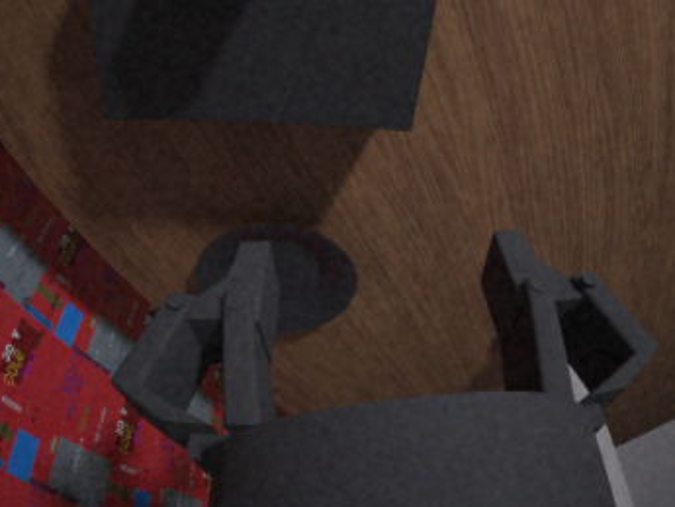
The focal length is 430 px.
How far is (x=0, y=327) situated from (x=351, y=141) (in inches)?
20.22

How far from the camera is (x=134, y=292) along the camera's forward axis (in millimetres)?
730

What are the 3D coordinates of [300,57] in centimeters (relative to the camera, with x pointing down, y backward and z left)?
(-10.3, -20.8, 2.0)

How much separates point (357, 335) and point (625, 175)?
1.098 ft

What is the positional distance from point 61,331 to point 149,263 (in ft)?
0.97

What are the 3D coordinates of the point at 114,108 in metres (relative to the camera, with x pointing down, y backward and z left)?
(-0.083, -0.220, 0.134)

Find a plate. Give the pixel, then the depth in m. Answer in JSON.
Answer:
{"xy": [300, 271], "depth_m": 0.399}

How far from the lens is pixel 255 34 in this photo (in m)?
0.20

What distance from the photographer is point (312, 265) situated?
1.294 ft

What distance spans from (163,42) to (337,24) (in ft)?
0.31

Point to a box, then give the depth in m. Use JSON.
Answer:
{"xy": [276, 18], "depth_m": 0.192}

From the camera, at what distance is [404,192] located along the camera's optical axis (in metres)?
0.35

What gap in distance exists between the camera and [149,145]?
303mm

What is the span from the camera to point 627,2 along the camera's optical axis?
228mm

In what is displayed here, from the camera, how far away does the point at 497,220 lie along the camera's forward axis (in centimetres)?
37.3

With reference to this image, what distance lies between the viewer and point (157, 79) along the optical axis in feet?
0.69
